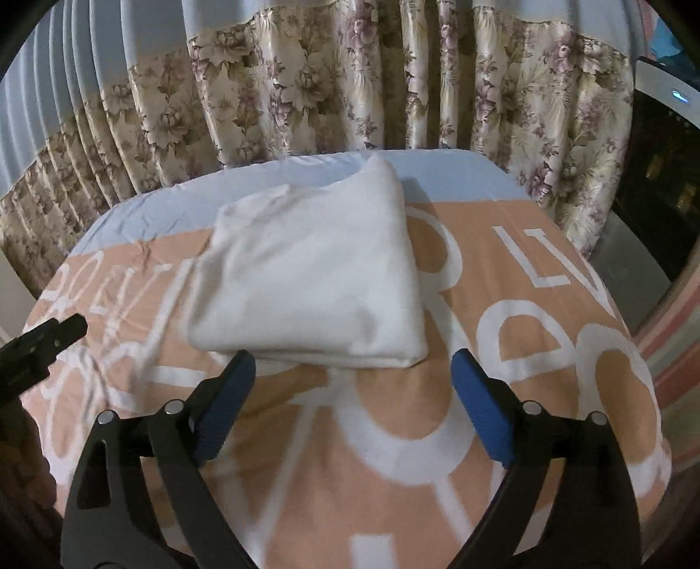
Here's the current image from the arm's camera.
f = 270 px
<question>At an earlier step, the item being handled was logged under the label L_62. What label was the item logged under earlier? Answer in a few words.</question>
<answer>L_62</answer>
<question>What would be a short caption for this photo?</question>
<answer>Gripper facing cloth on a bed</answer>
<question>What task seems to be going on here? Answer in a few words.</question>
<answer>Folding laundry</answer>
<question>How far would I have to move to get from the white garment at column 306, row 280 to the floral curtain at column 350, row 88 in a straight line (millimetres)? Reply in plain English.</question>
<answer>Between the white garment at column 306, row 280 and the floral curtain at column 350, row 88, the distance is 587 millimeters.</answer>
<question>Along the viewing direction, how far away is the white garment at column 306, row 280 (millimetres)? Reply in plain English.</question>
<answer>The distance from the camera to the white garment at column 306, row 280 comes out to 218 millimeters.</answer>
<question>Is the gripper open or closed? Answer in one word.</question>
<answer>Open</answer>
